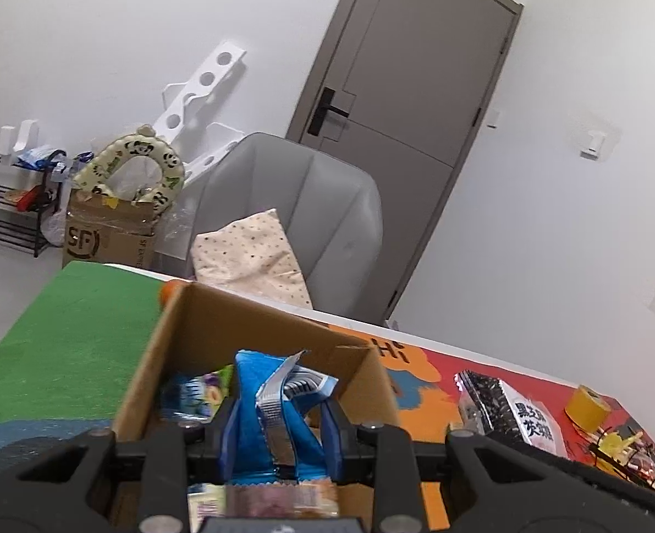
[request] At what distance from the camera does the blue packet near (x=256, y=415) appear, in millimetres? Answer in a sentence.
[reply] The camera is separated from the blue packet near (x=256, y=415) by 129 mm.
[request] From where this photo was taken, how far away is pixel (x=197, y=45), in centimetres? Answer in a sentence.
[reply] From the lens, pixel (x=197, y=45) is about 154.5 cm away.
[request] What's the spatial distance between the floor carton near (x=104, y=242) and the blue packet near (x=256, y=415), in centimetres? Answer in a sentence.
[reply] The floor carton near (x=104, y=242) and the blue packet near (x=256, y=415) sit about 162.2 cm from each other.
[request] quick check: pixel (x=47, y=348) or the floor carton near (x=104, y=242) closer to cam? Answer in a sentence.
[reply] Of pixel (x=47, y=348) and the floor carton near (x=104, y=242), the lower depth value goes to pixel (x=47, y=348).
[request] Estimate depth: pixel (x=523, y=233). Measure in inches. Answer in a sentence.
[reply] The depth of pixel (x=523, y=233) is 55.9 in.
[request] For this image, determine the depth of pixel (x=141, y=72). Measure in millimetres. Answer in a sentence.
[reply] Pixel (x=141, y=72) lies at roughly 1534 mm from the camera.
